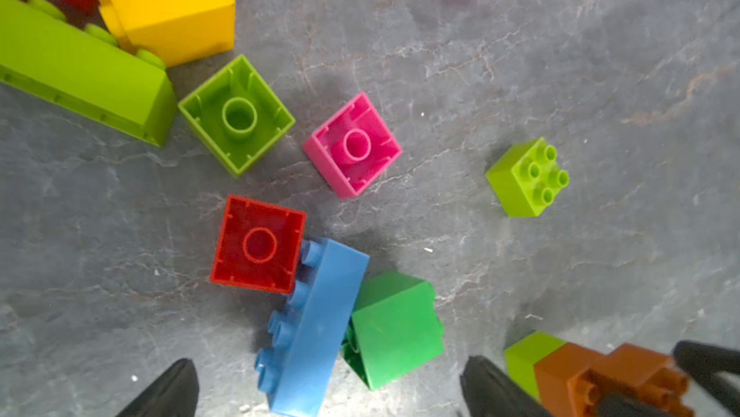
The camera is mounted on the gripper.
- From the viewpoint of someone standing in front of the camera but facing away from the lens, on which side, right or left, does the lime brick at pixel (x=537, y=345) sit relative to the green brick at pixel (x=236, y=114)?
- Right.
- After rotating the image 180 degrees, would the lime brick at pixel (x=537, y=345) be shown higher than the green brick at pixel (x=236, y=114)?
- Yes.
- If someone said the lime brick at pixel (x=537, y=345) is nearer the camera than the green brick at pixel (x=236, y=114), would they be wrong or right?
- Wrong.
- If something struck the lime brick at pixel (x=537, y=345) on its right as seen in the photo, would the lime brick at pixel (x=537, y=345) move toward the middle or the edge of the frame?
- The middle.
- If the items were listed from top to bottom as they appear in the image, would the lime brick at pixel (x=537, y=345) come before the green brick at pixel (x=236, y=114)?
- No.
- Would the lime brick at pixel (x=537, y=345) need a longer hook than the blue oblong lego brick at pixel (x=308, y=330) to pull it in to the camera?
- Yes.
